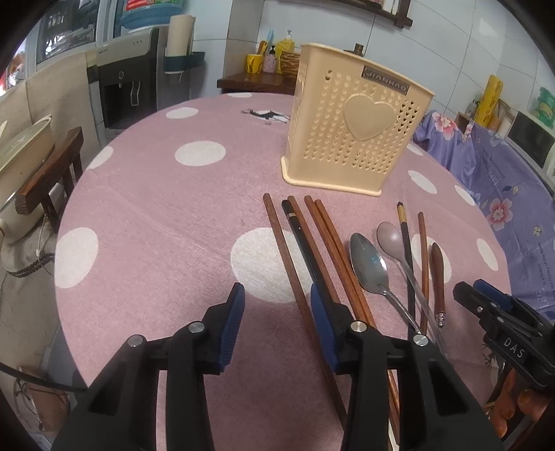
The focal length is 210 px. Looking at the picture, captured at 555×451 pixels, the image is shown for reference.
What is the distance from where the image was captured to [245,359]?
0.378 ft

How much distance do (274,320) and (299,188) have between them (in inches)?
5.90

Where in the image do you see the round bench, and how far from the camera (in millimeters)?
(156, 215), 176 millimeters

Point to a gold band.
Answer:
[402,213]

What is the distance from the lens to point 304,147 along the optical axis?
203mm

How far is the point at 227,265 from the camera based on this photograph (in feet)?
0.516

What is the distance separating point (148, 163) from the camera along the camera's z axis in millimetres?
227

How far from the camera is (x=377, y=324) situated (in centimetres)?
14.3

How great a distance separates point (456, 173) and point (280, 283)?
96.5 cm

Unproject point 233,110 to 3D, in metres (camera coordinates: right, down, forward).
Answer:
(-0.091, -0.253, 0.382)

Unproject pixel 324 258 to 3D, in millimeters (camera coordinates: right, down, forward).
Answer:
(39, 22, 176)

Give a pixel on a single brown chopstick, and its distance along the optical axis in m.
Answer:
(423, 264), 0.187 m

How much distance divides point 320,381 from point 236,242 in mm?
123

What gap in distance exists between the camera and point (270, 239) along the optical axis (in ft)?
0.592

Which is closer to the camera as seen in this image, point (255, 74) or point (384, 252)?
point (384, 252)

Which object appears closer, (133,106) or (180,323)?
(180,323)

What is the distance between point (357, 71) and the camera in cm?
13.5

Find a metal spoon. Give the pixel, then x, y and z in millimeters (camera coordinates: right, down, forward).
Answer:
(369, 269), at (74, 30, 159)

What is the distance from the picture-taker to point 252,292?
0.147m

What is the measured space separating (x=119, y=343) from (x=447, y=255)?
1.134ft

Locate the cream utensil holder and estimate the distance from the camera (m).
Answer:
(350,135), 0.191 m

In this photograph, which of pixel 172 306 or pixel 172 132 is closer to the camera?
pixel 172 306

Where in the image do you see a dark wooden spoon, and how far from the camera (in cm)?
[438,274], 17.4 cm
